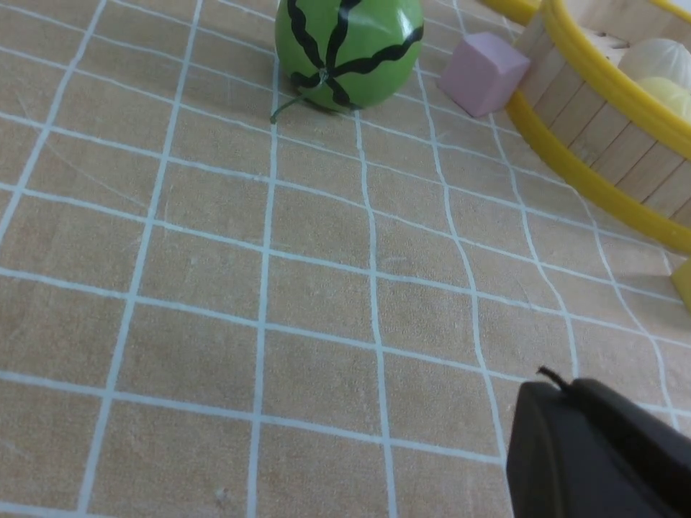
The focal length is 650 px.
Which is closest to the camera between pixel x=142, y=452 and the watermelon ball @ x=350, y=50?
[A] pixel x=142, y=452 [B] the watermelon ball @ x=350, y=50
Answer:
[A] pixel x=142, y=452
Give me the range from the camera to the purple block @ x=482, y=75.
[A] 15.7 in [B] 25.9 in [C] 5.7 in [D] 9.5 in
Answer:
[A] 15.7 in
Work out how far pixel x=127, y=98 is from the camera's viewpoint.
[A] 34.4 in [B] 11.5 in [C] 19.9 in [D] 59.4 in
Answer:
[B] 11.5 in
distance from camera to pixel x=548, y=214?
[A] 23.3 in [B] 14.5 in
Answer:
[B] 14.5 in
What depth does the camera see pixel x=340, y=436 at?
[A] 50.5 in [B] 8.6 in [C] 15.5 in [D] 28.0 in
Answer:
[B] 8.6 in
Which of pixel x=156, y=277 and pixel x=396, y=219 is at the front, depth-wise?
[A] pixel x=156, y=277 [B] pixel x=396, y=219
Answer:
[A] pixel x=156, y=277
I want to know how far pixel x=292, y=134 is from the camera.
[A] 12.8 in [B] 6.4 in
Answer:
[A] 12.8 in
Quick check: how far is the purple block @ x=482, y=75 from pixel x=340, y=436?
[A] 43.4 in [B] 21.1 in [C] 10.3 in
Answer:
[C] 10.3 in
